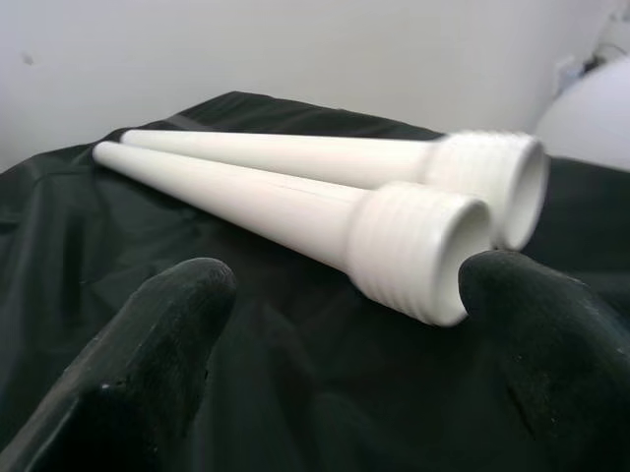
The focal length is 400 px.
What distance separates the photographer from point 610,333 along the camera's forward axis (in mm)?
62

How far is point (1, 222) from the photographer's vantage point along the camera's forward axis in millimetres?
296

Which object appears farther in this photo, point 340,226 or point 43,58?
point 43,58

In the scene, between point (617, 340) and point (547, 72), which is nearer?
point (617, 340)

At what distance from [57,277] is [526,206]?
23.9cm

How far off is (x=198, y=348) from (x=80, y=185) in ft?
1.062

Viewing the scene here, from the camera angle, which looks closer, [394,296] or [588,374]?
[588,374]

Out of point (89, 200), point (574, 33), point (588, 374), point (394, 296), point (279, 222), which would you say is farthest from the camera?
point (574, 33)

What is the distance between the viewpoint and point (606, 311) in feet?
0.218

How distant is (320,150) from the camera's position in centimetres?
19.8

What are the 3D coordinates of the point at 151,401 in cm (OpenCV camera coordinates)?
(-2.5, 2.6, 6.0)

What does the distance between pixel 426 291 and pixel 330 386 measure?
44 millimetres

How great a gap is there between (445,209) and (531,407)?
6.0cm

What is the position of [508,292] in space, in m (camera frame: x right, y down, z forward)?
(0.040, 0.013, 0.081)

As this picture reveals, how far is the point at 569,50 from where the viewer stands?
33.70 inches

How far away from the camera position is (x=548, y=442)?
0.220 feet

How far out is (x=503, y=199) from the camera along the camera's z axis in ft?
0.439

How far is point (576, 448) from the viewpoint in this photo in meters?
0.061

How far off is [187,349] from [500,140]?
0.439 ft

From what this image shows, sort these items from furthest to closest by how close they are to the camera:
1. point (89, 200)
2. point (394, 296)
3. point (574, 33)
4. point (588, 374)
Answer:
point (574, 33) > point (89, 200) > point (394, 296) > point (588, 374)

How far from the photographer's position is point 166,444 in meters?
0.064

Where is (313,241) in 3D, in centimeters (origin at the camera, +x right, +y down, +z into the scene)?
(0.0, 0.4, 14.9)

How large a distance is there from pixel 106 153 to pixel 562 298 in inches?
14.83
